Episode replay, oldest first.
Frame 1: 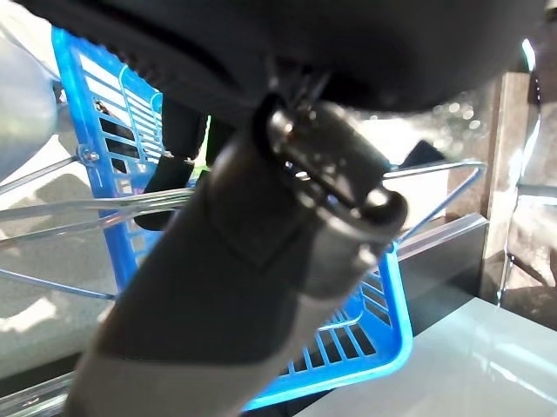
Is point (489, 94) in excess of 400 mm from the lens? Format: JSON {"result": true}
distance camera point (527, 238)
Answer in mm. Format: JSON {"result_mm": 878}
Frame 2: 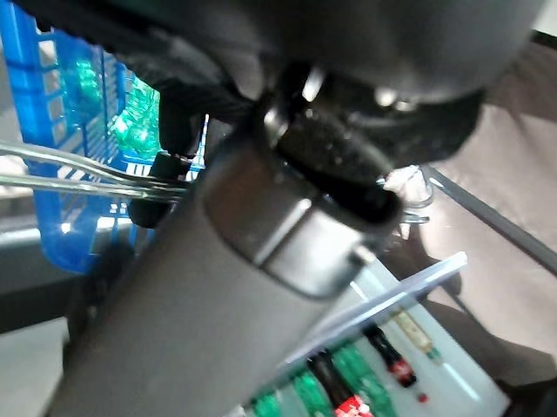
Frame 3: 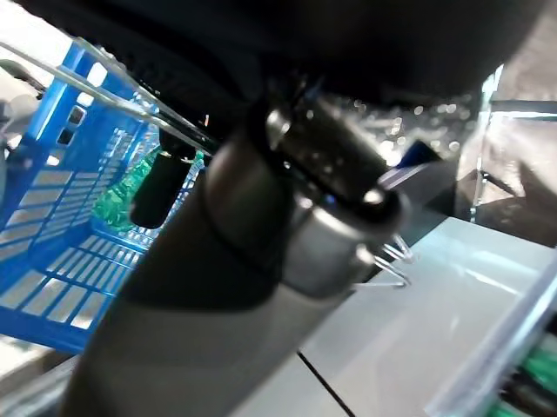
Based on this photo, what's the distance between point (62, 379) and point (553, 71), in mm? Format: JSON {"result_mm": 1376}
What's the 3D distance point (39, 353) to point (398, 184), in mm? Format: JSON {"result_mm": 907}
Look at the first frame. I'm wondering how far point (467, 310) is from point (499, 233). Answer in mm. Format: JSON {"result_mm": 286}
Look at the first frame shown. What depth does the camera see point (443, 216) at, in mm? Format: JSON {"result_mm": 926}
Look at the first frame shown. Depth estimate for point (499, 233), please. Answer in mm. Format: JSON {"result_mm": 876}
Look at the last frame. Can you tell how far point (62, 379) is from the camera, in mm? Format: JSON {"result_mm": 432}
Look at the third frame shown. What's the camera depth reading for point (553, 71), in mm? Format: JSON {"result_mm": 709}
